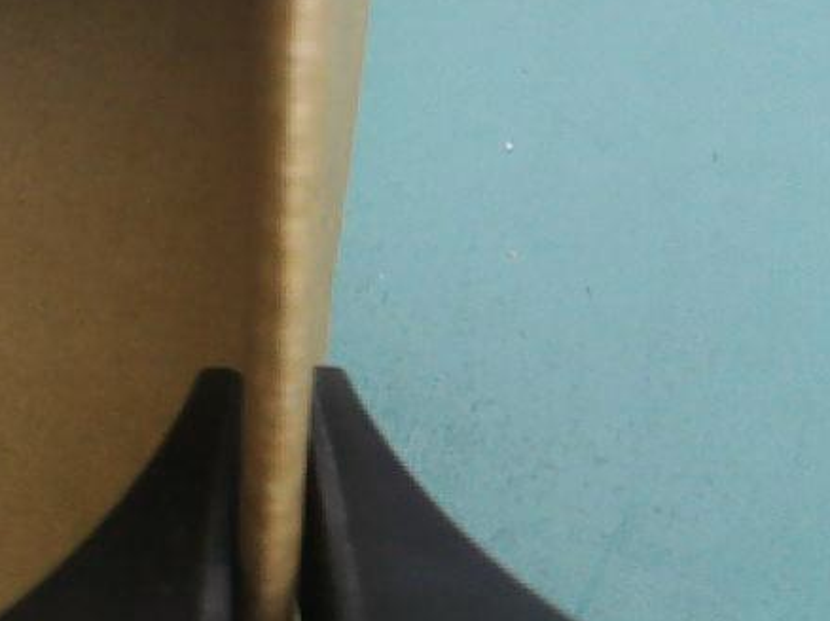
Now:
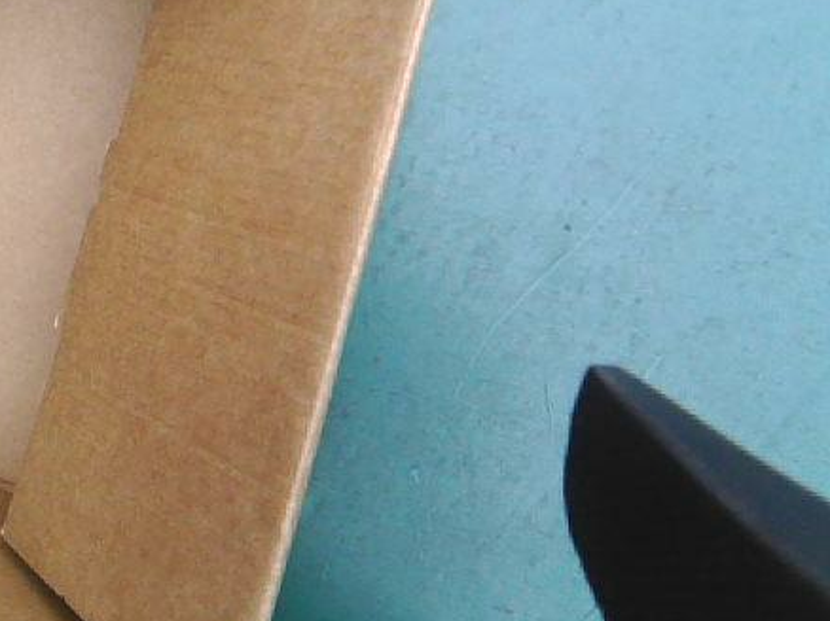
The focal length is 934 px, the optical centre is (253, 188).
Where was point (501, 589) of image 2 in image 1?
out of view
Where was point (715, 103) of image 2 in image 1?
[489, 359]
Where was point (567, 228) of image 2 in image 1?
hidden
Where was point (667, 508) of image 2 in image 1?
on the gripper
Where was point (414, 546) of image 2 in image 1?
out of view
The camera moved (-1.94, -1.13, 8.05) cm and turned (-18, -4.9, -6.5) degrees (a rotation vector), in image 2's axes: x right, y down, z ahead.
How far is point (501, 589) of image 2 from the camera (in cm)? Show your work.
Match in image 1: out of view, so can't triangulate
Estimated depth ≈ 29.3 cm
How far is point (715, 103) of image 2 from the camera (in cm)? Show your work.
Match in image 1: (489, 359)
Lens distortion: small
Without the rotation = (489, 359) rotated by (18, 4.9, 6.5) degrees = (568, 95)
Parallax in x = 568 - 715 = -147 px
Pixels from centre = 568 - 253 = 315 px
Depth = (focal length · move right - pixels from centre · move ahead) / parallax = (934 · (-1.94) - 315 · 8.05) / (-147) = (-1811.96 - 2535.75) / (-147) = -4347.71 / (-147) = 29.6 cm
